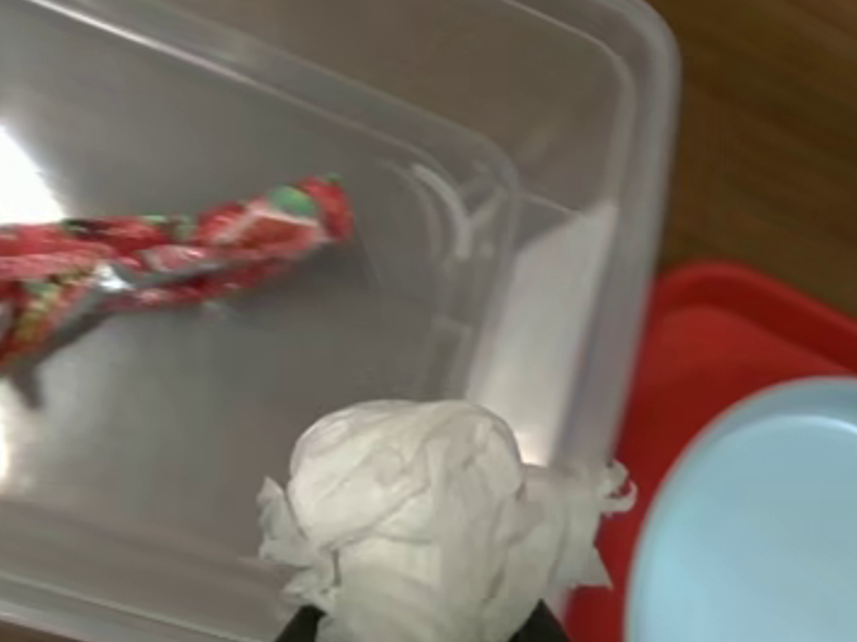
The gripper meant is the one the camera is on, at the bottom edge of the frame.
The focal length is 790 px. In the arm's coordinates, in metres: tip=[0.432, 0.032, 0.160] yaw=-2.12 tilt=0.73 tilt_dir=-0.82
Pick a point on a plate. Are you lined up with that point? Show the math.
Plate: pixel (848, 628)
Where the gripper would land, going straight down: (424, 617)
Error right in the picture ≈ 0.205 m
Error up in the picture ≈ -0.023 m
Picture right, in the arm's axes = (cos(yaw), sin(yaw)) = (cos(-2.12), sin(-2.12)) = (-0.522, -0.853)
Picture up, in the arm's axes = (-sin(yaw), cos(yaw)) = (0.853, -0.522)
Move = error right × picture right + error up × picture up = 0.205 × (-0.522, -0.853) + (-0.023) × (0.853, -0.522) = (-0.127, -0.163) m
Goal = tip + move = (0.432, 0.032) + (-0.127, -0.163) = (0.305, -0.131) m
Distance to move = √((-0.127)² + (-0.163)²) = 0.207 m
Lined up (within 0.02 m)? 0.207 ≥ 0.02, so no
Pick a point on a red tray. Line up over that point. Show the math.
Red tray: pixel (739, 335)
Where the gripper would land, going straight down: (424, 617)
Error right in the picture ≈ 0.169 m
Error up in the picture ≈ 0.088 m
Picture right, in the arm's axes = (cos(yaw), sin(yaw)) = (cos(-2.12), sin(-2.12)) = (-0.522, -0.853)
Picture up, in the arm's axes = (-sin(yaw), cos(yaw)) = (0.853, -0.522)
Move = error right × picture right + error up × picture up = 0.169 × (-0.522, -0.853) + 0.088 × (0.853, -0.522) = (-0.013, -0.190) m
Goal = tip + move = (0.432, 0.032) + (-0.013, -0.190) = (0.419, -0.158) m
Distance to move = √((-0.013)² + (-0.190)²) = 0.190 m
Already lined up (within 0.02 m)? 0.190 ≥ 0.02, so no
